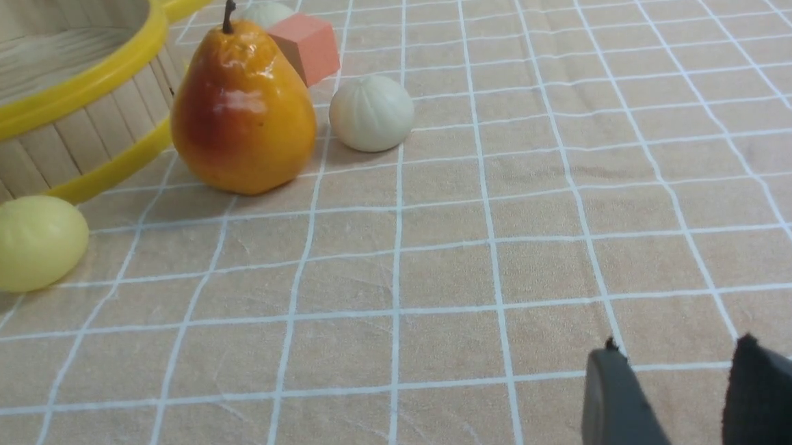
The estimated distance from the pear at <241, 111> to the basket at <70, 91> is 10 centimetres.
Of the pear at <241, 111> and the salmon cube at <306, 45>, the one sitting further away is the salmon cube.
The z-distance from the camera to the checked cloth at <529, 193> is 33 centimetres.
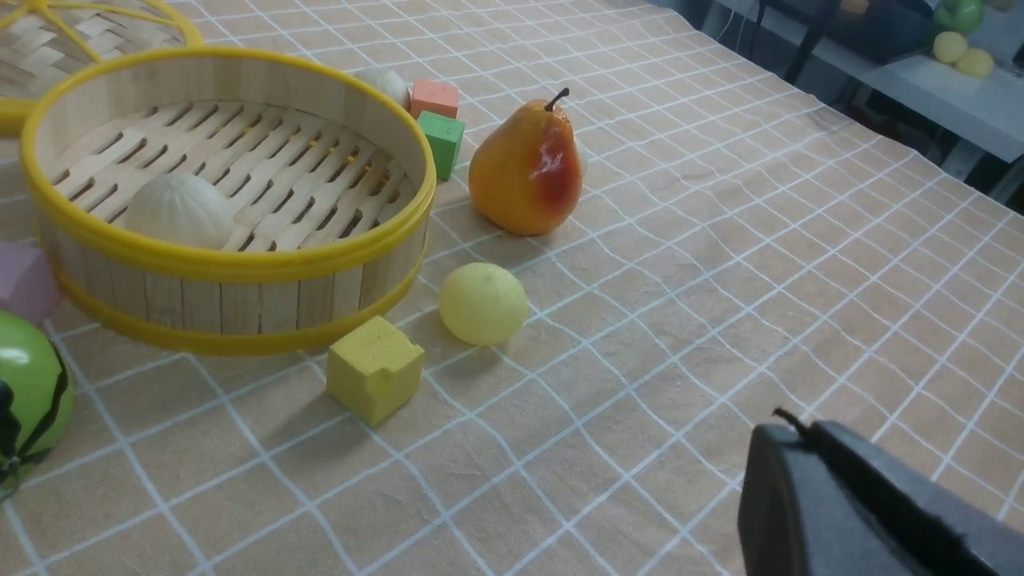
The estimated distance from the pale yellow bun at <482, 303> to the steamer basket at <239, 265> is 14 centimetres.
Of the steamer basket at <239, 265> and the pale yellow bun at <482, 303>, the one sitting further away is the pale yellow bun.
